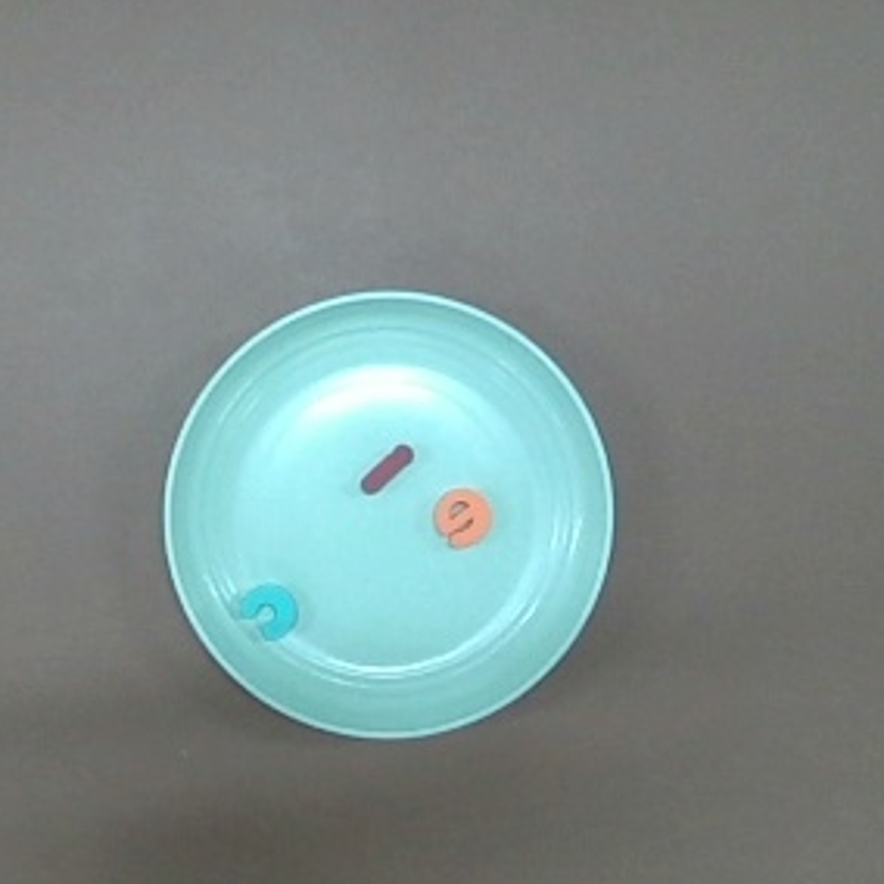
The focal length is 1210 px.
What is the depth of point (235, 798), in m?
0.563
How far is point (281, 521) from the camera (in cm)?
54.8
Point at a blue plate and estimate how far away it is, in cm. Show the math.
Pixel: (390, 512)
Edge pixels: (166, 515), (611, 515)
Apparent size = 611 - 166 = 445 px
Real size ~ 19.6 cm
Depth = focal length * real size / apparent size = 1210 * 19.6 / 445 = 53.3 cm
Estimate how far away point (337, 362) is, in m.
0.543
